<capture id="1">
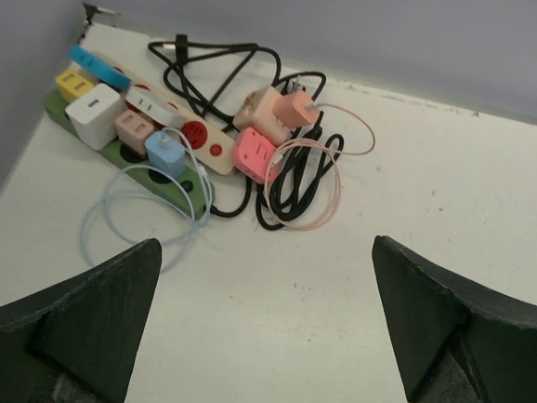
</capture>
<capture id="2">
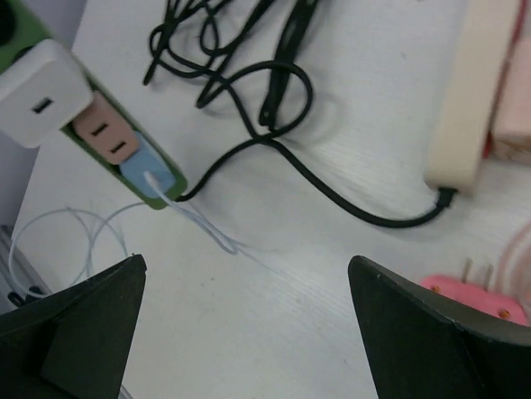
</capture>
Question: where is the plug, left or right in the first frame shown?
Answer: left

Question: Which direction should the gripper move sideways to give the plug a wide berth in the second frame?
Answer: right

